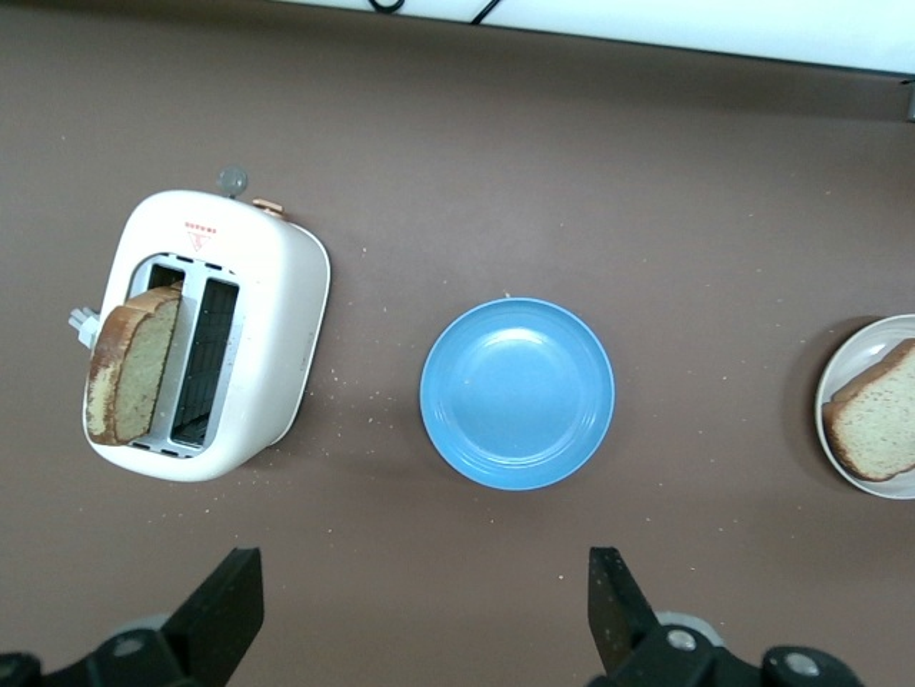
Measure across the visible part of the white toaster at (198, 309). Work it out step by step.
Actual size ≈ 21.7 cm
Opposite edges: (157, 477), (227, 198)
Apparent size = √((227 - 157)² + (477 - 198)²) = 288 px
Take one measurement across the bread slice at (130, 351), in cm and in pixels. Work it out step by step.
Actual size ≈ 10.5 cm
Opposite edges: (108, 444), (145, 292)
Apparent size = √((145 - 108)² + (444 - 292)²) = 156 px
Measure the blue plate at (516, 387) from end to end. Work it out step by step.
Actual size ≈ 19.8 cm
Opposite edges: (421, 393), (614, 393)
Apparent size = 614 - 421 = 193 px
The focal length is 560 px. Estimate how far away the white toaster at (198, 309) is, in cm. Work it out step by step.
Depth = focal length × actual size / apparent size = 560 × 21.7 / 288 = 42.2 cm
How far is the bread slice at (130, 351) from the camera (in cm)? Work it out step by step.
Depth = focal length × actual size / apparent size = 560 × 10.5 / 156 = 37.7 cm
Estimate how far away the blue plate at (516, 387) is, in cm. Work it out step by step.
Depth = focal length × actual size / apparent size = 560 × 19.8 / 193 = 57.5 cm
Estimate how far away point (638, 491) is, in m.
0.602
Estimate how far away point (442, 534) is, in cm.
59.6
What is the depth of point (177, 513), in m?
0.582
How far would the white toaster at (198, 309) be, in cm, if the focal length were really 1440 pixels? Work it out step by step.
Depth = focal length × actual size / apparent size = 1440 × 21.7 / 288 = 108.5 cm
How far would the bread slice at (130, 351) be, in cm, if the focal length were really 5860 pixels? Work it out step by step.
Depth = focal length × actual size / apparent size = 5860 × 10.5 / 156 = 394.4 cm
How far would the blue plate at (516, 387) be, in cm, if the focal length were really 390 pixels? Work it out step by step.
Depth = focal length × actual size / apparent size = 390 × 19.8 / 193 = 40.0 cm
